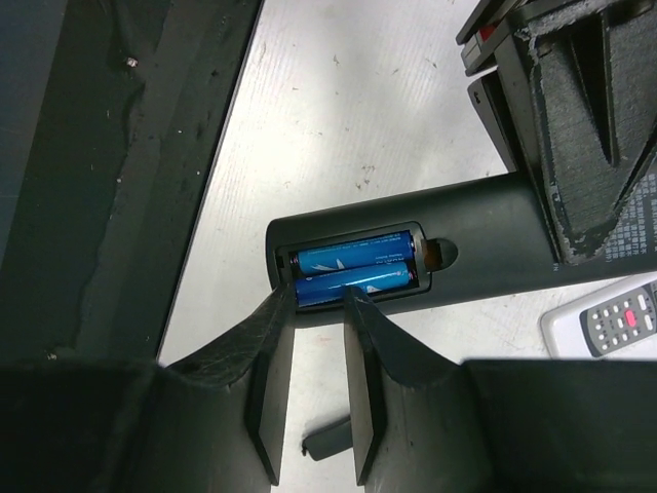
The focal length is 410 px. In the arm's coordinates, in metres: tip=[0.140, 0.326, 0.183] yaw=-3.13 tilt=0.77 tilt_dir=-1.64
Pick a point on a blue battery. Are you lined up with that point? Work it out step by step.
Blue battery: pixel (393, 247)
Spot straight below the gripper: (317, 293)
Error right in the image ≈ 0.027 m
Error up in the image ≈ 0.018 m
Image right, in the arm's axes = (cos(yaw), sin(yaw)) = (cos(-3.13), sin(-3.13)) = (-1.000, -0.012)
Image up, in the arm's axes = (-sin(yaw), cos(yaw)) = (0.012, -1.000)
Move = error right · image right + error up · image up = 0.027 · (-1.000, -0.012) + 0.018 · (0.012, -1.000) = (-0.027, -0.018) m
Goal = tip + move = (0.140, 0.326) + (-0.027, -0.018) = (0.113, 0.308) m
Length of the move = √((-0.027)² + (-0.018)²) = 0.032 m
Lined up (within 0.02 m)? 0.032 ≥ 0.02, so no
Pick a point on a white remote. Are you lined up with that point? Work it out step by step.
White remote: pixel (610, 323)
Spot straight below the gripper: (317, 293)
Error right in the image ≈ 0.256 m
Error up in the image ≈ -0.065 m
Image right, in the arm's axes = (cos(yaw), sin(yaw)) = (cos(-3.13), sin(-3.13)) = (-1.000, -0.012)
Image up, in the arm's axes = (-sin(yaw), cos(yaw)) = (0.012, -1.000)
Move = error right · image right + error up · image up = 0.256 · (-1.000, -0.012) + (-0.065) · (0.012, -1.000) = (-0.257, 0.062) m
Goal = tip + move = (0.140, 0.326) + (-0.257, 0.062) = (-0.117, 0.388) m
Length of the move = √((-0.257)² + 0.062²) = 0.264 m
Lined up (within 0.02 m)? 0.264 ≥ 0.02, so no
